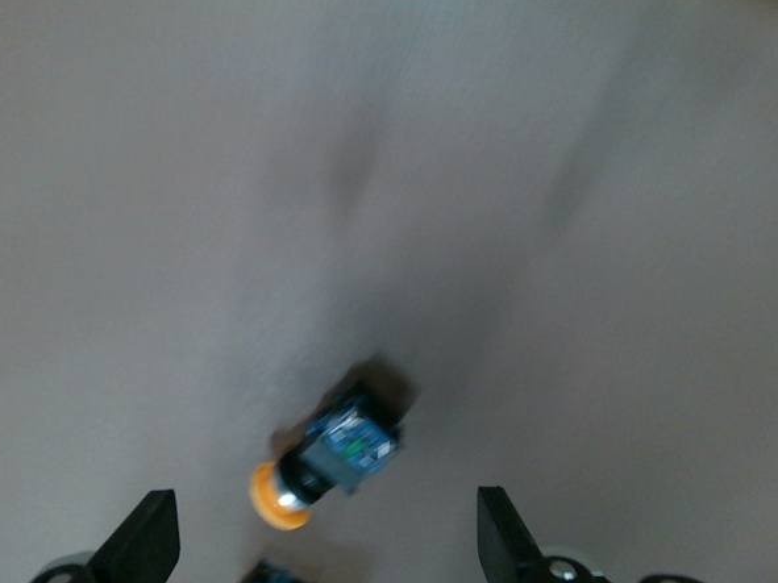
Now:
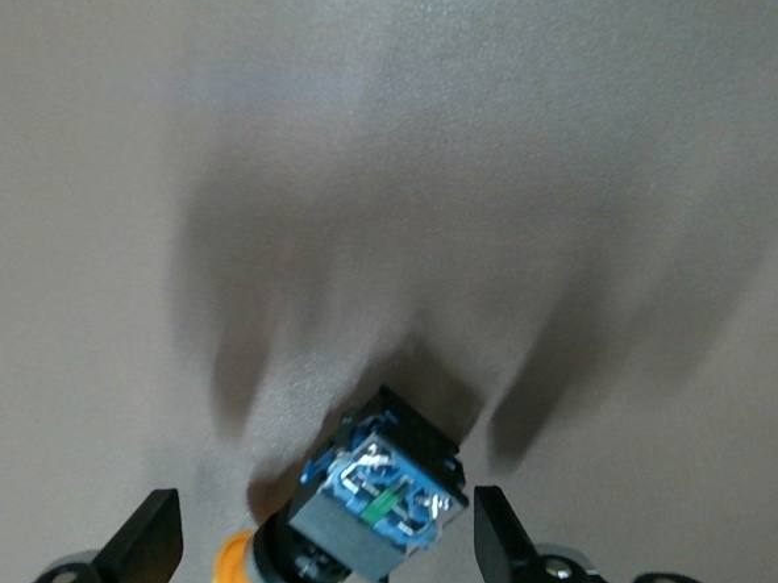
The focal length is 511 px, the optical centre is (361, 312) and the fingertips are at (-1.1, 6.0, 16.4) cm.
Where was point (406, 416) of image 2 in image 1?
[372, 398]
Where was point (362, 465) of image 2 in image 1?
[344, 425]
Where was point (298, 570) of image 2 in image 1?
[303, 482]
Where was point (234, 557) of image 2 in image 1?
[264, 474]
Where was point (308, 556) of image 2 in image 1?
[310, 474]
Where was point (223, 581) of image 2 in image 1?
[256, 488]
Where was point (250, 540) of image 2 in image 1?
[274, 465]
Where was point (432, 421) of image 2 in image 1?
[388, 400]
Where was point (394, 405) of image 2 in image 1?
[366, 392]
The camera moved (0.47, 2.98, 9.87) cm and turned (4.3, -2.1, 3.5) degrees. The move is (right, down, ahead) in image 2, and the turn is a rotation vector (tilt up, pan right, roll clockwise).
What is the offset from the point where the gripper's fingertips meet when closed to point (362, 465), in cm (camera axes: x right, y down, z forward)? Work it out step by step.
In image 1: (344, 425)
Lens distortion: small
With the camera's turn undone = (344, 425) rotated by (-4.3, 2.1, -3.5) degrees = (371, 466)
Disparity in x = 371 - 362 = 9 px, too small to triangulate
Depth by eye: about 13.3 cm
Right of the camera = (x - centre x) * depth / focal length = (362 - 361) * 13.3 / 511 = 0.0 cm
Down from the camera = (y - centre y) * depth / focal length = (465 - 312) * 13.3 / 511 = 4.0 cm
From the fingertips = (right, down, depth) - fingertips = (0.0, 4.0, 13.3) - (-1.1, 6.0, 16.4) = (1.1, -2.0, -3.1) cm
Between the fingers? no
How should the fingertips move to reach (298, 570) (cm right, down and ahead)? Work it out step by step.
In image 1: (303, 482)
Lens distortion: small
With the camera's turn undone = (303, 482) rotated by (-4.3, 2.1, -3.5) degrees = (332, 528)
Disparity in y = 528 - 570 = -42 px
Pixels from centre = 528 - 312 = 216 px
Depth = (focal length * move down - pixels from centre * move ahead) / disparity = (511 * 2.98 - 216 * 9.87) / (-42) = (1522.78 - 2131.92) / (-42) = -609.14 / (-42) = 14.5 cm
Right of the camera = (x - centre x) * depth / focal length = (298 - 361) * 14.5 / 511 = -1.8 cm
Down from the camera = (y - centre y) * depth / focal length = (570 - 312) * 14.5 / 511 = 7.3 cm
From the fingertips = (right, down, depth) - fingertips = (-1.8, 7.3, 14.5) - (-1.1, 6.0, 16.4) = (-0.7, 1.3, -1.9) cm
Between the fingers? maybe
